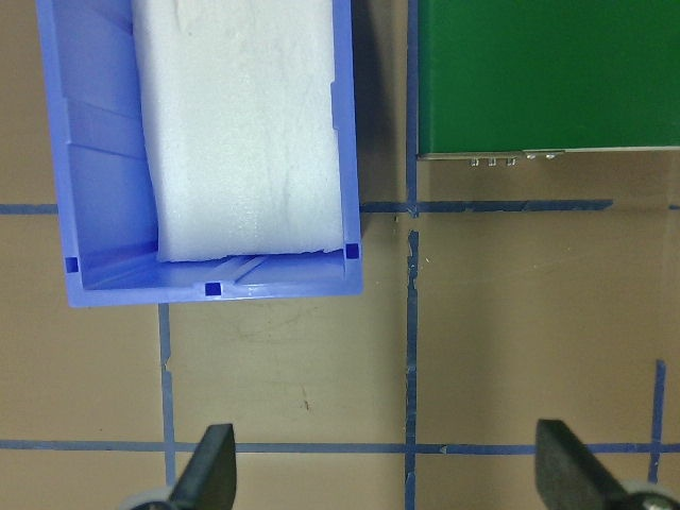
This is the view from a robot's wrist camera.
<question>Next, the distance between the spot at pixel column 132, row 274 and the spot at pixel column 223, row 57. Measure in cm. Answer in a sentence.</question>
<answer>The real-world distance between the spot at pixel column 132, row 274 and the spot at pixel column 223, row 57 is approximately 19.4 centimetres.</answer>
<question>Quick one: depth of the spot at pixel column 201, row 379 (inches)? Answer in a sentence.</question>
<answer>Measured from the camera, the spot at pixel column 201, row 379 is 18.9 inches away.</answer>
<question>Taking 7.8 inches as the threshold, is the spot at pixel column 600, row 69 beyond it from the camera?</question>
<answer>Yep</answer>
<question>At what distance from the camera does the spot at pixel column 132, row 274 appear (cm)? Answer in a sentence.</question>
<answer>From where the picture was taken, the spot at pixel column 132, row 274 is about 38.6 centimetres away.</answer>
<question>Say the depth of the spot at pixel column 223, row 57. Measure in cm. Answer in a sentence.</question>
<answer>The spot at pixel column 223, row 57 sits 41.3 centimetres from the camera.</answer>
